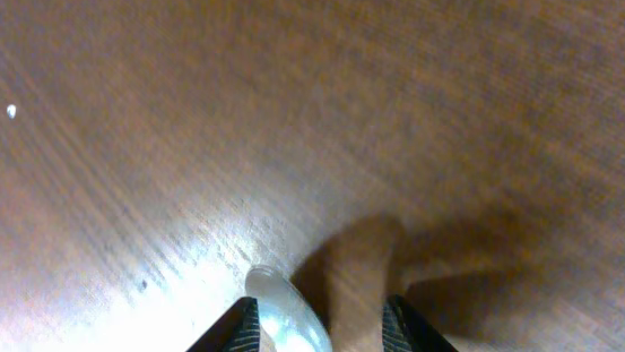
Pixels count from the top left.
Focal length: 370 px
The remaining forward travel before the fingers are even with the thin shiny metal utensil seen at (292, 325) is 1.0 centimetres.
